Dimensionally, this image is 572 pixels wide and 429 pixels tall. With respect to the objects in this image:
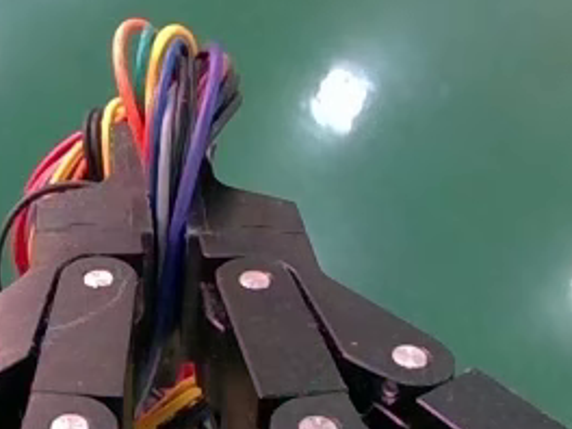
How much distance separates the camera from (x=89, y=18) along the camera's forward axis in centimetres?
203.1

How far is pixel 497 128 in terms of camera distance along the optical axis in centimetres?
265.0

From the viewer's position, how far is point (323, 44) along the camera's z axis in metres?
2.435

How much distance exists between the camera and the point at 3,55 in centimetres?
183.2

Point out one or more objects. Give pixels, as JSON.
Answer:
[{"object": "coloured wires", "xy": [163, 109]}]

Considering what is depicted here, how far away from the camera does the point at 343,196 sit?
2.156 meters

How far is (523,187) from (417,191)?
37.5 centimetres

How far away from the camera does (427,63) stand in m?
2.645

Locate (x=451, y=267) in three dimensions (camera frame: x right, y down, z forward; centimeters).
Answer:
(35.2, 11.4, 222.7)

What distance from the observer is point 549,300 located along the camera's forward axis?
92.34 inches

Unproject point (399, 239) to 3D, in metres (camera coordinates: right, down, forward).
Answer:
(0.236, 0.052, 2.179)

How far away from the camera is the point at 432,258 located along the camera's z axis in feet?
7.248
